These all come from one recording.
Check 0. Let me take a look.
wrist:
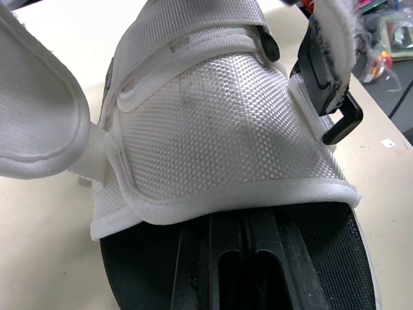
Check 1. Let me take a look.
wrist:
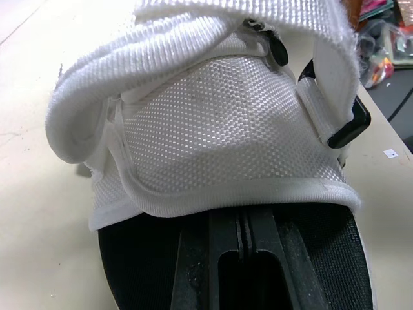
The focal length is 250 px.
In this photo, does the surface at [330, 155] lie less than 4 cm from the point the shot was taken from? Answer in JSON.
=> {"result": false}
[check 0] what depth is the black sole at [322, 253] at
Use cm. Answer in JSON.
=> {"result_cm": 8.1}
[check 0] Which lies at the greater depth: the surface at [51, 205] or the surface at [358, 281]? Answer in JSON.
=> {"result": "surface at [51, 205]"}
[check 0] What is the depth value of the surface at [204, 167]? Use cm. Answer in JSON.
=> {"result_cm": 7.1}
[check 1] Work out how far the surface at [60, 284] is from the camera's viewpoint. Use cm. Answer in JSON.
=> {"result_cm": 10.9}
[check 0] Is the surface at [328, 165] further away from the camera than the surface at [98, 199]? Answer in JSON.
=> {"result": false}
